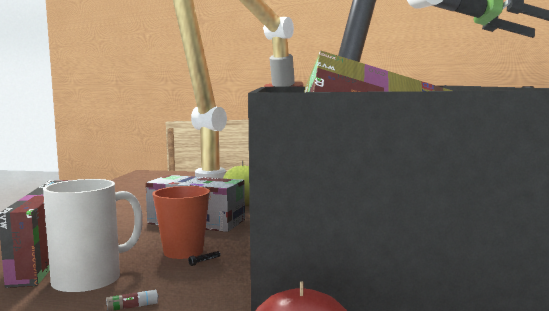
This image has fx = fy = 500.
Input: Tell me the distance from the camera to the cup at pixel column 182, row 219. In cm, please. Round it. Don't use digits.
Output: Sixty-three centimetres.
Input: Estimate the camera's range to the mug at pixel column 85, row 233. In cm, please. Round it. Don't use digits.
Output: Fifty-four centimetres.
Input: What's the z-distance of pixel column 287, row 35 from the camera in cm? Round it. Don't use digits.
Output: One hundred twenty-five centimetres.
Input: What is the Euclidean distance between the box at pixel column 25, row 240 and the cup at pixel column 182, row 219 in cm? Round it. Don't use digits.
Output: Eighteen centimetres.
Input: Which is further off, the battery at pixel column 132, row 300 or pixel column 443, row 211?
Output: The battery at pixel column 132, row 300.
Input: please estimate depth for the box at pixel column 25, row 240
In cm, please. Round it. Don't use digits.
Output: Fifty-six centimetres.
